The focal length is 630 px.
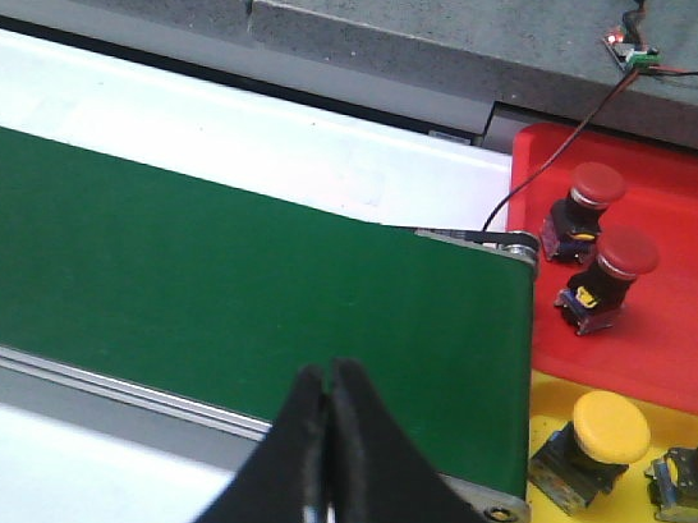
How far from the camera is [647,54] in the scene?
0.494 m

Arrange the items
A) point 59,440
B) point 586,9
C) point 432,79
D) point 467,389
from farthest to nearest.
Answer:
point 586,9 → point 432,79 → point 59,440 → point 467,389

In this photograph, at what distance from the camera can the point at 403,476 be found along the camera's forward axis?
77mm

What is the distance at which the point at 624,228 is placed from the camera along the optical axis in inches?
16.10

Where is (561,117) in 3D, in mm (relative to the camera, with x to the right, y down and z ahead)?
(176, -120, 527)

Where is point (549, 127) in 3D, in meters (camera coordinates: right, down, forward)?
(0.169, -0.114, 0.540)

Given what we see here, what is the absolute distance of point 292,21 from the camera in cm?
51.2

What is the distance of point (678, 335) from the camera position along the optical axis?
45.6cm

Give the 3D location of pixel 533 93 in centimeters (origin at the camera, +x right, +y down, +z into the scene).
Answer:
(14.8, -13.5, 51.1)

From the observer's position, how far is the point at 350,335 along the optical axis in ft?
1.127

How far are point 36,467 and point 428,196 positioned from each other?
339 mm

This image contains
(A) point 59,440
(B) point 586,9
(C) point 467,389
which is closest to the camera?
(C) point 467,389

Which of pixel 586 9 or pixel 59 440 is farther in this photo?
pixel 586 9

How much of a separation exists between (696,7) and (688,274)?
0.270 m

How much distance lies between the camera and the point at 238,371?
32.0cm

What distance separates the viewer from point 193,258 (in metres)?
0.361

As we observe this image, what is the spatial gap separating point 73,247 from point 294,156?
224mm

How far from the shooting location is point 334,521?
99 millimetres

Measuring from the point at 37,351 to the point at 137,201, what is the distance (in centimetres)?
11.1

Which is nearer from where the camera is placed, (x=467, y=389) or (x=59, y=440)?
(x=467, y=389)

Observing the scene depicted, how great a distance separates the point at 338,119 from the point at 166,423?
33.3 centimetres

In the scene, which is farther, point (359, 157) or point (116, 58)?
point (116, 58)

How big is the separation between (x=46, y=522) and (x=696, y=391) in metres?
0.400
